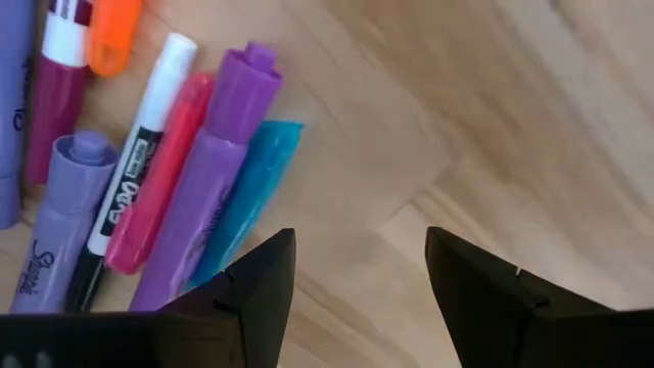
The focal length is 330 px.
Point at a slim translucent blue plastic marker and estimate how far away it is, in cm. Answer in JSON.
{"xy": [273, 143], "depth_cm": 10.7}
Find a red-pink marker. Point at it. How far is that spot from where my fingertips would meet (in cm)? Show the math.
Where the fingertips would meet: pixel (364, 241), depth ≈ 10.9 cm
Red-pink marker: pixel (62, 73), depth ≈ 10.1 cm
Forward = object depth − fingertip depth = 10.1 − 10.9 = -0.8 cm
Right of the fingertips ≈ -9.4 cm
Down from the fingertips ≈ -5.3 cm
Straight-line distance = √(forward² + right² + down²) = √((-0.8)² + (-9.4)² + (-5.3)²) = 10.8 cm
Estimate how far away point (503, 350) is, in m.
0.066
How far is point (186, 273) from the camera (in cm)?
11.8
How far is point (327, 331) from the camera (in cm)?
15.2
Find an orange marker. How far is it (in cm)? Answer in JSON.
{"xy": [114, 19], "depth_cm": 9.6}
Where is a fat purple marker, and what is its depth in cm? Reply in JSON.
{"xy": [248, 81], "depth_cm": 9.4}
